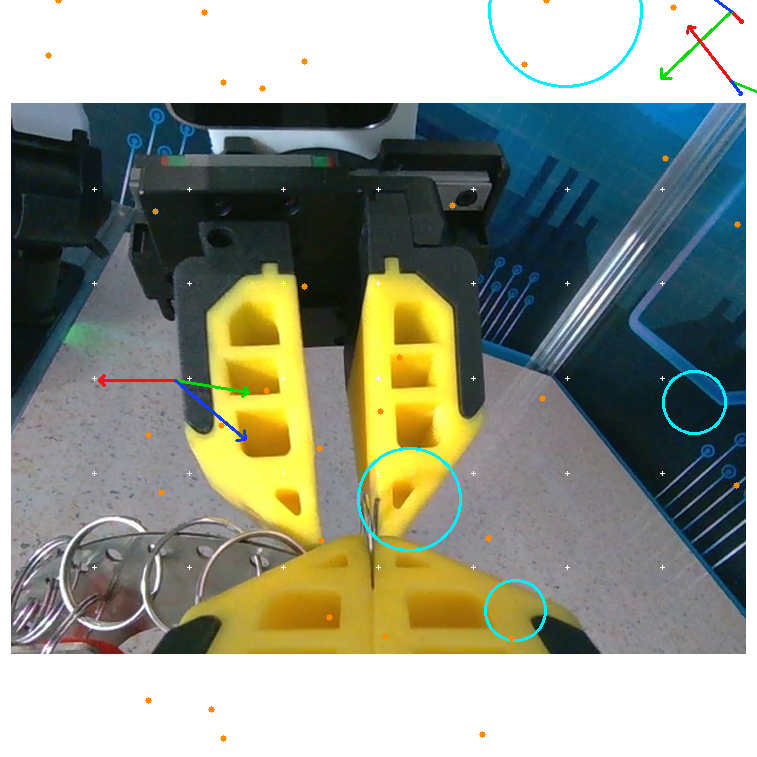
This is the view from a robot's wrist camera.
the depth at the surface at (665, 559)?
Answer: About 22.3 inches
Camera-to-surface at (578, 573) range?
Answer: About 18.5 inches
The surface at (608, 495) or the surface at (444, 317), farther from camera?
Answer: The surface at (608, 495)
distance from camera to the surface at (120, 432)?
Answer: About 13.9 inches
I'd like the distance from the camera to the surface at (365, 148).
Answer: About 5.5 inches
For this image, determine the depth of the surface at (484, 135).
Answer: About 27.8 inches
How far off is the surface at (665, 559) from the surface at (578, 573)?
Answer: About 6.6 inches
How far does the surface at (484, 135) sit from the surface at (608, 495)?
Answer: About 20.2 inches
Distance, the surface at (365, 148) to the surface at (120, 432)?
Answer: About 11.8 inches
